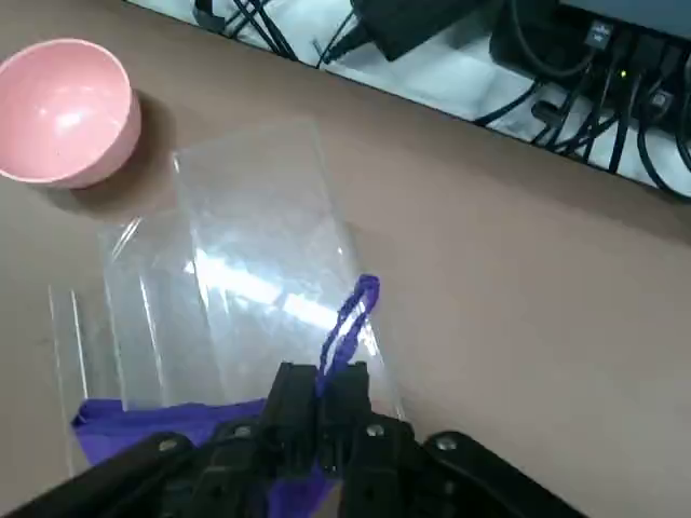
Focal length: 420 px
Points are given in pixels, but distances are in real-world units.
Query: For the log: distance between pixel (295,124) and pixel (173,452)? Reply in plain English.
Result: I get 17.2 cm.
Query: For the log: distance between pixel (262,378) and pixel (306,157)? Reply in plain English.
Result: I get 11.2 cm.
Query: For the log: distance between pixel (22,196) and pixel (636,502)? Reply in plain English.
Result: I get 57.4 cm.
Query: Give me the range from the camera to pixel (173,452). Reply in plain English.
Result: Depth: 9.6 cm.
